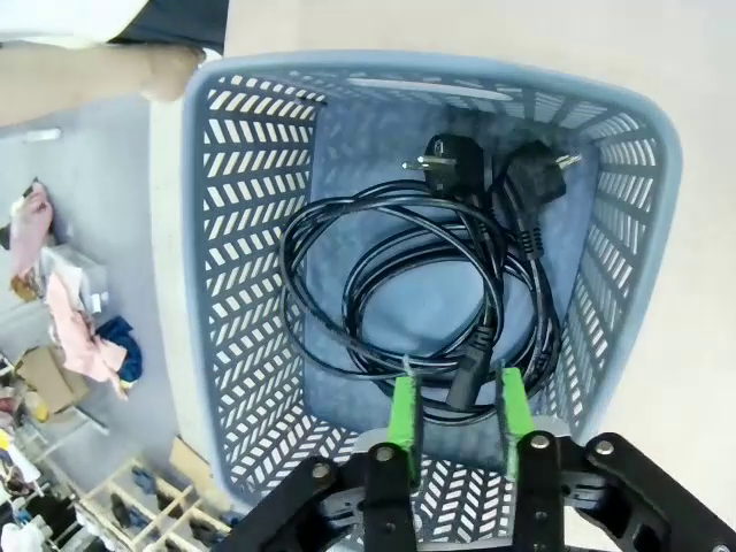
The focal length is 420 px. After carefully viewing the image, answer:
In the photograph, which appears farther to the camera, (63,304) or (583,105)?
(63,304)

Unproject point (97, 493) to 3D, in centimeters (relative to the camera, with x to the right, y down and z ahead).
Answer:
(-191.3, 148.5, 221.7)

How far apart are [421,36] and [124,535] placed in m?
2.803

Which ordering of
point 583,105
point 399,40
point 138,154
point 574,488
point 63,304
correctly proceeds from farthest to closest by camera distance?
point 63,304
point 138,154
point 399,40
point 583,105
point 574,488

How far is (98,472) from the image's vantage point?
2999 mm

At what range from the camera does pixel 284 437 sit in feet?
1.141

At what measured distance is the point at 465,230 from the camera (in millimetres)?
265

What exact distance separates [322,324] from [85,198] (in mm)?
2125

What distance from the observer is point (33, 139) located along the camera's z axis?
178.5 cm

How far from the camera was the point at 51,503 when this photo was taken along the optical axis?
282.6 cm

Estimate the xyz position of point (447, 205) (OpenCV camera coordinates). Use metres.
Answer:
(0.047, -0.046, 0.244)

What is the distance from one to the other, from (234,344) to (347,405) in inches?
5.48

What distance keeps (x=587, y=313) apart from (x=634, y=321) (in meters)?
0.071

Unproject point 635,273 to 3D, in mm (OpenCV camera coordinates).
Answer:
(105, -4, 141)

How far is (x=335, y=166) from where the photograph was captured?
0.295 meters

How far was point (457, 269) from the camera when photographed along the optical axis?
0.288 meters

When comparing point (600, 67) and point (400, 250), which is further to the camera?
point (400, 250)

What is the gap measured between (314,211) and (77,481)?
4.998m

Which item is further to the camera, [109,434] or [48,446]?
[48,446]

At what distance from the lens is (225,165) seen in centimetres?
22.0

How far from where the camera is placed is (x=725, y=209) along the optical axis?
0.664 feet

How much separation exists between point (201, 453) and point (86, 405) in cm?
131.2

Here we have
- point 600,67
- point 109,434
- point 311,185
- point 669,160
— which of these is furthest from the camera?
point 109,434
